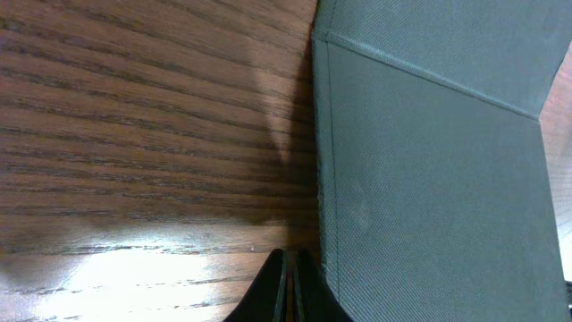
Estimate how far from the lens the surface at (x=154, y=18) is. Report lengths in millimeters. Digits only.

72

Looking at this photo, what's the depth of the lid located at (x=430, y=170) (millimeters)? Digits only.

126

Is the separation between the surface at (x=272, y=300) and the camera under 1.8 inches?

no

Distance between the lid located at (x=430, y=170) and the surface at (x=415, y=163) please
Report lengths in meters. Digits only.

0.011

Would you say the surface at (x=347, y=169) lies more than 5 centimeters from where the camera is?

yes

